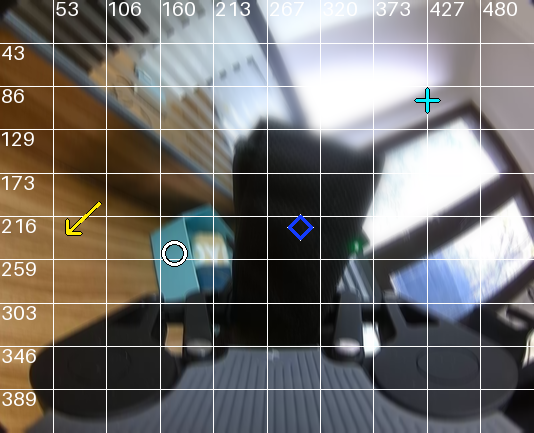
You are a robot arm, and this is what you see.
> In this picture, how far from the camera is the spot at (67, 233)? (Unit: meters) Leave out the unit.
0.235
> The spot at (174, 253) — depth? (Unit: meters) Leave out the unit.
0.381
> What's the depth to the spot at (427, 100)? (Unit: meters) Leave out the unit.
1.408
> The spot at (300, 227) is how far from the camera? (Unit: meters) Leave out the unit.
0.084
